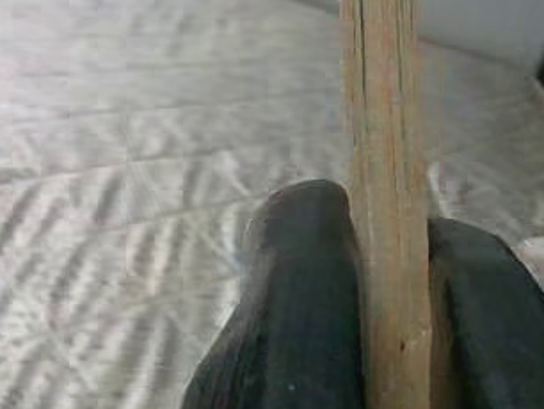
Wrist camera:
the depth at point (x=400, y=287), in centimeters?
I'd say 7.2 centimeters.
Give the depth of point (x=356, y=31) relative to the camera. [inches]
Estimated at 3.3 inches.
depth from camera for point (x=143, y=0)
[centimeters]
Roughly 117.7 centimeters.
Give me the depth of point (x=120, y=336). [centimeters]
I'd estimate 59.0 centimeters.
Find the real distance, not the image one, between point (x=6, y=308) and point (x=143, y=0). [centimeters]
Somewhere around 72.1 centimeters.
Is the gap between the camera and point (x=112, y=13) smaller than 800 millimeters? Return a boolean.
false
